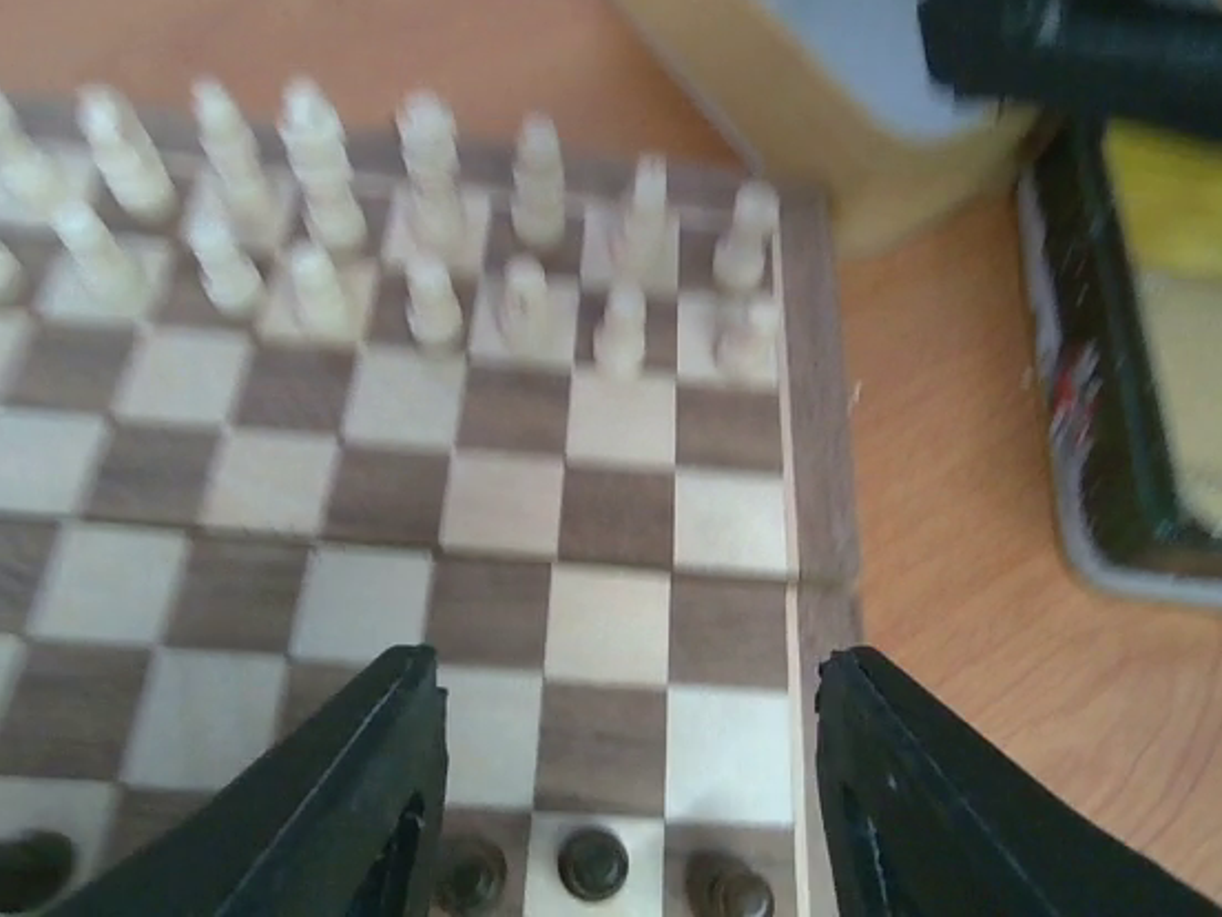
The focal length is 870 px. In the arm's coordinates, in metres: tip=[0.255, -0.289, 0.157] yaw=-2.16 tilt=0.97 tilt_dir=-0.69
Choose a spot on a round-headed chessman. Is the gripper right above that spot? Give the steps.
Round-headed chessman: at (740, 258)
Going straight down, the gripper lands at: (565, 803)
Offset right in the image: about 0.047 m
Offset up in the image: about 0.151 m
Image right, in the arm's axes = (cos(yaw), sin(yaw)) = (cos(-2.16), sin(-2.16)) = (-0.556, -0.831)
Image up, in the arm's axes = (-sin(yaw), cos(yaw)) = (0.831, -0.556)
Move = offset right * image right + offset up * image up = 0.047 * (-0.556, -0.831) + 0.151 * (0.831, -0.556) = (0.099, -0.123) m
Goal = tip + move = (0.255, -0.289) + (0.099, -0.123) = (0.354, -0.412) m
Length of the move = sqrt(0.099^2 + (-0.123)^2) = 0.158 m
Lined up (within 0.02 m)? 0.158 >= 0.02, so no
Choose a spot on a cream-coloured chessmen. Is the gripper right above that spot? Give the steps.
Cream-coloured chessmen: at (125, 153)
Going straight down, the gripper lands at: (565, 803)
Offset right in the image: about -0.133 m
Offset up in the image: about 0.163 m
Image right, in the arm's axes = (cos(yaw), sin(yaw)) = (cos(-2.16), sin(-2.16)) = (-0.556, -0.831)
Image up, in the arm's axes = (-sin(yaw), cos(yaw)) = (0.831, -0.556)
Move = offset right * image right + offset up * image up = -0.133 * (-0.556, -0.831) + 0.163 * (0.831, -0.556) = (0.209, 0.020) m
Goal = tip + move = (0.255, -0.289) + (0.209, 0.020) = (0.464, -0.269) m
Length of the move = sqrt(0.209^2 + 0.020^2) = 0.210 m
Lined up (within 0.02 m)? 0.210 >= 0.02, so no
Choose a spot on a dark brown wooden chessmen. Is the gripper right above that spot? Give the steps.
Dark brown wooden chessmen: at (16, 873)
Going straight down, the gripper lands at: (565, 803)
Offset right in the image: about -0.109 m
Offset up in the image: about -0.015 m
Image right, in the arm's axes = (cos(yaw), sin(yaw)) = (cos(-2.16), sin(-2.16)) = (-0.556, -0.831)
Image up, in the arm's axes = (-sin(yaw), cos(yaw)) = (0.831, -0.556)
Move = offset right * image right + offset up * image up = -0.109 * (-0.556, -0.831) + (-0.015) * (0.831, -0.556) = (0.048, 0.099) m
Goal = tip + move = (0.255, -0.289) + (0.048, 0.099) = (0.303, -0.190) m
Length of the move = sqrt(0.048^2 + 0.099^2) = 0.110 m
Lined up (within 0.02 m)? 0.110 >= 0.02, so no
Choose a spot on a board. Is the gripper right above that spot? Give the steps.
Board: at (193, 512)
Going straight down, the gripper lands at: (565, 803)
Offset right in the image: about -0.098 m
Offset up in the image: about 0.066 m
Image right, in the arm's axes = (cos(yaw), sin(yaw)) = (cos(-2.16), sin(-2.16)) = (-0.556, -0.831)
Image up, in the arm's axes = (-sin(yaw), cos(yaw)) = (0.831, -0.556)
Move = offset right * image right + offset up * image up = -0.098 * (-0.556, -0.831) + 0.066 * (0.831, -0.556) = (0.109, 0.045) m
Goal = tip + move = (0.255, -0.289) + (0.109, 0.045) = (0.364, -0.244) m
Length of the move = sqrt(0.109^2 + 0.045^2) = 0.118 m
Lined up (within 0.02 m)? 0.118 >= 0.02, so no
